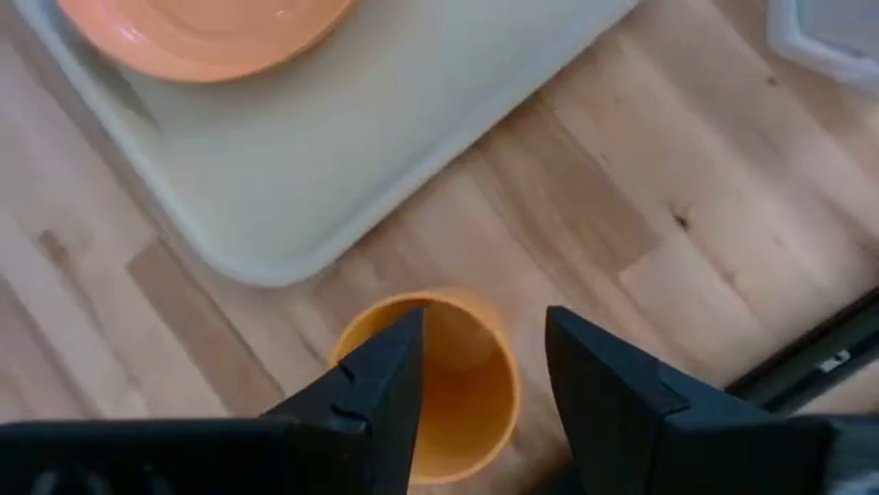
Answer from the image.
Relative to the gripper, the orange-tan plate at pixel [187, 40] is on the left.
the on-screen vertical direction for getting the orange cup at pixel [471, 376] to the orange-tan plate at pixel [187, 40] is up
Horizontal move in the image needed to bring the orange-tan plate at pixel [187, 40] to the orange cup at pixel [471, 376]: right.
